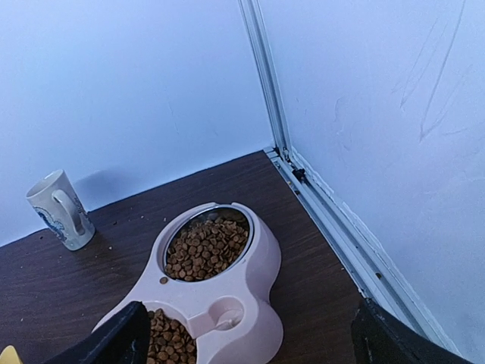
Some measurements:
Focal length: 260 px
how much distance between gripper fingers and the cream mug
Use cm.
Roughly 41.5cm.

